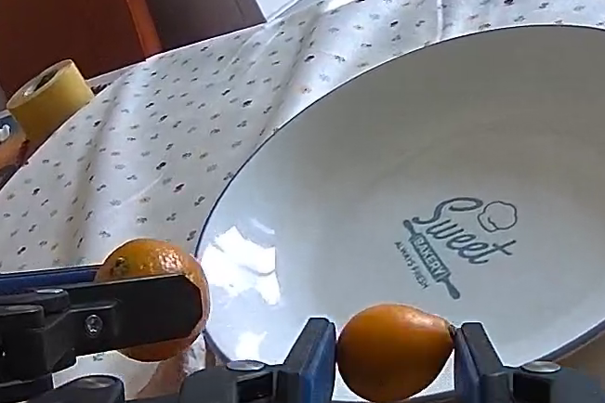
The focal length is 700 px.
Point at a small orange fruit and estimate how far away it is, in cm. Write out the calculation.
Pixel: (391, 350)
Endpoints: (394, 304), (394, 401)
Apparent size = 401 − 304 = 97 px
True size ≈ 2.1 cm
Distance = focal length × true size ÷ apparent size = 700 × 2.1 ÷ 97 = 15.2 cm
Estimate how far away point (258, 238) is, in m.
0.299
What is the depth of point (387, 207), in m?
0.310
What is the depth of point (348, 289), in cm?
27.8
